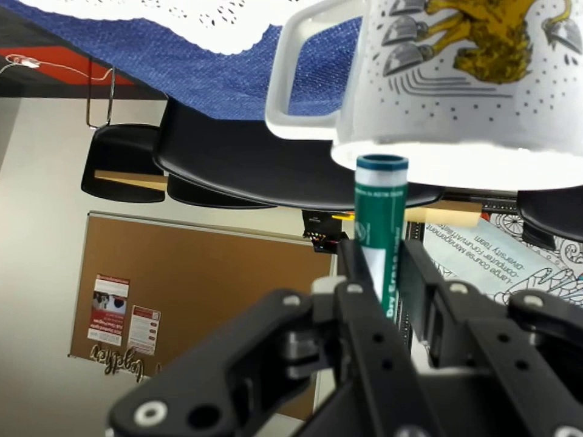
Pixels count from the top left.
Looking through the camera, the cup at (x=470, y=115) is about 126 mm away.
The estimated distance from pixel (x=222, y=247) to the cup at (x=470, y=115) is 2614 mm.
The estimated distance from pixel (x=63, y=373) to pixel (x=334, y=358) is 3353 mm.
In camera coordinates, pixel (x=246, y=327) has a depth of 108 mm.
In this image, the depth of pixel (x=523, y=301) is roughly 118 mm.
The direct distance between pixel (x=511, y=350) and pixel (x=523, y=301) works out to 30 mm.
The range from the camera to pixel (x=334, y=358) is 124 mm.
